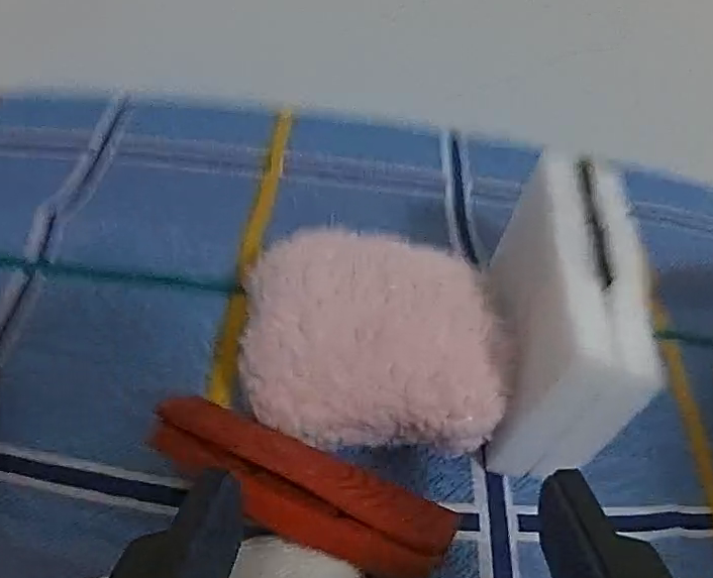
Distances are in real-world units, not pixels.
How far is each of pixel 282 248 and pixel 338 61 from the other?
0.436 ft

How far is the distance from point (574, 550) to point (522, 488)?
8.3 cm

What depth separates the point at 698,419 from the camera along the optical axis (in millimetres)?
194

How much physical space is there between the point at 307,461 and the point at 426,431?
0.037 m

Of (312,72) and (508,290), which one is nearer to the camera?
(508,290)

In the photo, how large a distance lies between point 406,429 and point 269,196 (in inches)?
5.11

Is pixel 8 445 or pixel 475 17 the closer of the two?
pixel 8 445

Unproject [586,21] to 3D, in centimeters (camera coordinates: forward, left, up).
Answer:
(25.9, -10.6, 12.7)

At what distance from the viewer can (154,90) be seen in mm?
290

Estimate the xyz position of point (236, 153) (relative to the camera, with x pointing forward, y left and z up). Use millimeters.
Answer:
(269, 53, 60)

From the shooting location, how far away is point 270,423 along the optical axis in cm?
15.9

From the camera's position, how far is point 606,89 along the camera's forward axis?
0.925 ft

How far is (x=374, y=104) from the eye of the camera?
296 millimetres

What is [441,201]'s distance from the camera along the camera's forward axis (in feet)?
0.867

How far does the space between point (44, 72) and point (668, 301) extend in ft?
1.041

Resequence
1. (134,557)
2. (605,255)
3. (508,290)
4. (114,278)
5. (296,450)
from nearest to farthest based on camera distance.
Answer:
(134,557)
(296,450)
(605,255)
(508,290)
(114,278)

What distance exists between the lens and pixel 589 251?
0.157m

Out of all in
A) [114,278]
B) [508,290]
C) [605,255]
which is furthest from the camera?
[114,278]

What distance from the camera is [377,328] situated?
0.164m

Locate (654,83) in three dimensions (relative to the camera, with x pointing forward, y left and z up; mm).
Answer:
(277, -149, 106)

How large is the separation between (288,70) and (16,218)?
0.465ft

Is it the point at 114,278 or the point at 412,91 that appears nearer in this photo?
the point at 114,278

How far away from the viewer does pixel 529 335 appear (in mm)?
159
